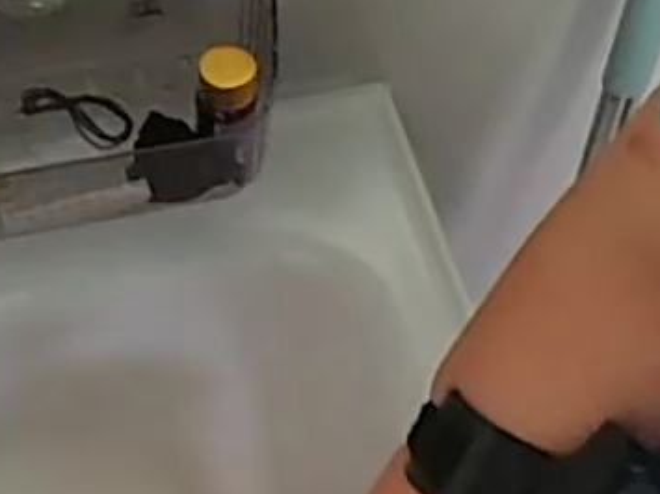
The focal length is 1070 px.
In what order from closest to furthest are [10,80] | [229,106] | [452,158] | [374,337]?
[229,106] < [10,80] < [374,337] < [452,158]

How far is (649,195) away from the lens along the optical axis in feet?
1.14

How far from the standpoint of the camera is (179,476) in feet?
2.27

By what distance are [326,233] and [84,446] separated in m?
0.24

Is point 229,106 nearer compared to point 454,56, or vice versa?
point 229,106

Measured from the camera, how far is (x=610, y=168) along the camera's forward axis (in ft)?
1.18

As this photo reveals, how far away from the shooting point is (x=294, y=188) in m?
0.77

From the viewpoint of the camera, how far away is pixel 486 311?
1.278ft

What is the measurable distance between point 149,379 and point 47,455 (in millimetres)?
82

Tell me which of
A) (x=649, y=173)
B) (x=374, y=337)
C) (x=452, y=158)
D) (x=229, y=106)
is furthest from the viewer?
(x=452, y=158)

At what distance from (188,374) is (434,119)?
0.26 meters

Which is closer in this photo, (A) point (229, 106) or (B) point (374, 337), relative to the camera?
(A) point (229, 106)

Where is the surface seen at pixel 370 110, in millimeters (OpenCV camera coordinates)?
(27, -93, 746)

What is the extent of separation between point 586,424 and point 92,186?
289mm

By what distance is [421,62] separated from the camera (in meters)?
0.74

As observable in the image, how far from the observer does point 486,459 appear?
374mm

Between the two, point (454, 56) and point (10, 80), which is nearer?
point (10, 80)

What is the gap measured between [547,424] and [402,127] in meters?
0.42

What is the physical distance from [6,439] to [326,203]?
28.2 centimetres

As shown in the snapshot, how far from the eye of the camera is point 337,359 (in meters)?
0.68

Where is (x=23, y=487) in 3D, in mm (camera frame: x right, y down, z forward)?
(-194, 153, 660)

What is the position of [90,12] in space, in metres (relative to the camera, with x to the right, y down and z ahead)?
(-0.138, -0.135, 0.612)

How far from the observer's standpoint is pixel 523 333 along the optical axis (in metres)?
0.37
